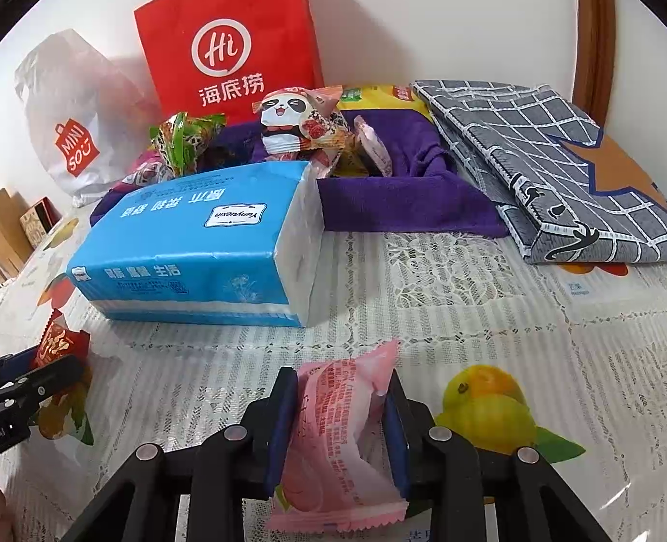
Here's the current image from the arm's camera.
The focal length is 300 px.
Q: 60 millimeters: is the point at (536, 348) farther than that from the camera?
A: Yes
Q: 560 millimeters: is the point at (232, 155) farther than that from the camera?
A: No
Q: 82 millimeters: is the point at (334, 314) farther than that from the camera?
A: Yes
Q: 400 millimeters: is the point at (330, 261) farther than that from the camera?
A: No
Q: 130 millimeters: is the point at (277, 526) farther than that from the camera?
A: No
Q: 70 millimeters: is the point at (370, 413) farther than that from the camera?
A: Yes
